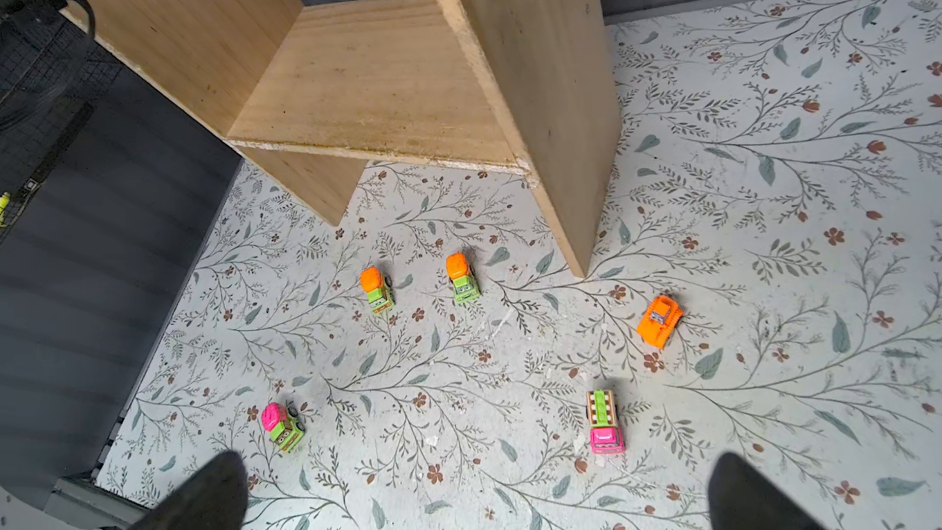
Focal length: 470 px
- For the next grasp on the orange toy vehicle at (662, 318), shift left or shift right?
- Right.
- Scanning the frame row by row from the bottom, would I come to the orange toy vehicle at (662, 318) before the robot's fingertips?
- No.
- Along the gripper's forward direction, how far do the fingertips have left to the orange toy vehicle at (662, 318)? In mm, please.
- Around 292 millimeters.
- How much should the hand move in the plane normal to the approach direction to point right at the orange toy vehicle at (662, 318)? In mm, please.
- 180 millimeters to the right, 200 millimeters down.
